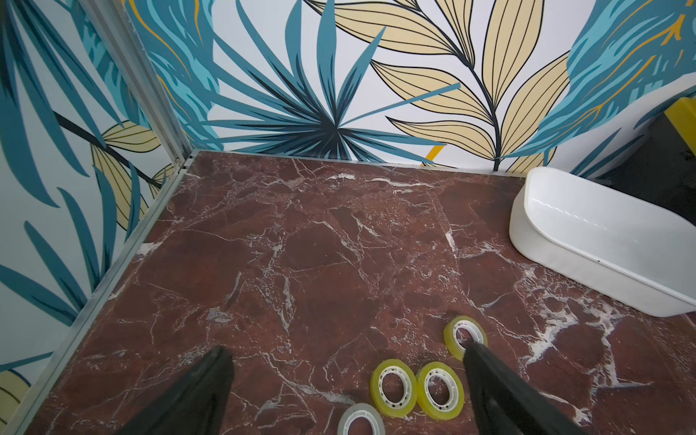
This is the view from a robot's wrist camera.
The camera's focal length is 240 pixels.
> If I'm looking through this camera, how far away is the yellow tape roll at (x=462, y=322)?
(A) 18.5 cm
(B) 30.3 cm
B
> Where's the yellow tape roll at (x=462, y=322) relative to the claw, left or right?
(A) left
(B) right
B
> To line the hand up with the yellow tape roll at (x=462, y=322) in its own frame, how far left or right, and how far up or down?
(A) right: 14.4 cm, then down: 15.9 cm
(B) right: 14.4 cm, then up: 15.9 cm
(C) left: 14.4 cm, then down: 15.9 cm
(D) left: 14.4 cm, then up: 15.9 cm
A
